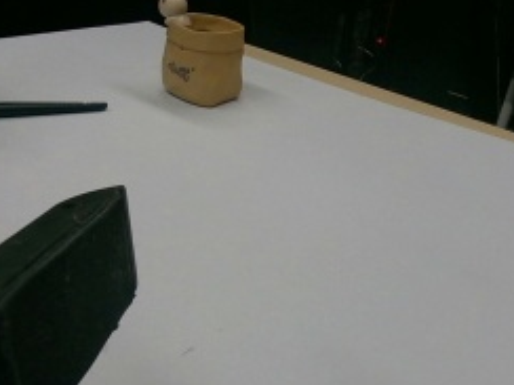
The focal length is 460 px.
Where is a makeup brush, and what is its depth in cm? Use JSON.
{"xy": [7, 110], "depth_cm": 39.3}
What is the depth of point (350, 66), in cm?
212.0
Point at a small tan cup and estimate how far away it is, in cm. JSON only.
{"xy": [205, 43], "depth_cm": 43.2}
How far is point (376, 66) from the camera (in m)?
2.160
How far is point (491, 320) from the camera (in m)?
0.256
